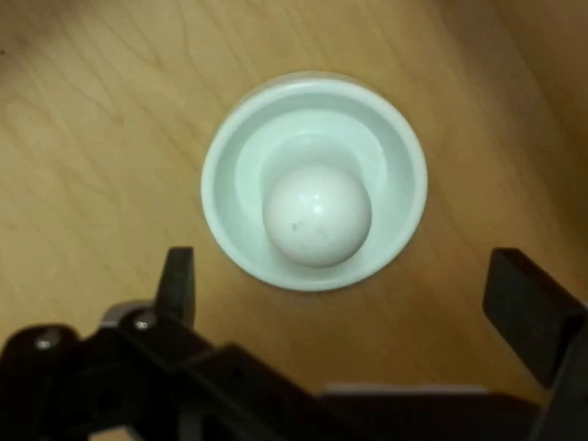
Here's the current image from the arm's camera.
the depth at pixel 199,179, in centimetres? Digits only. 25.7
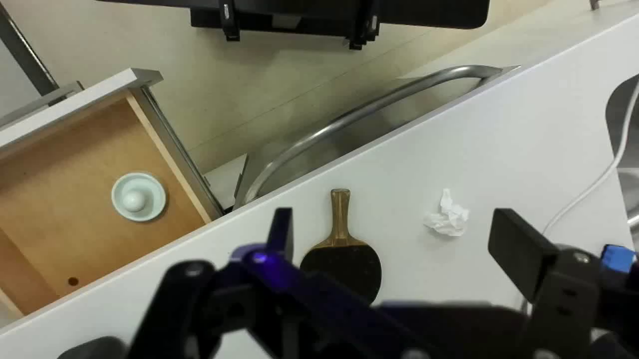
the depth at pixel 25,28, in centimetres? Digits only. 138.9
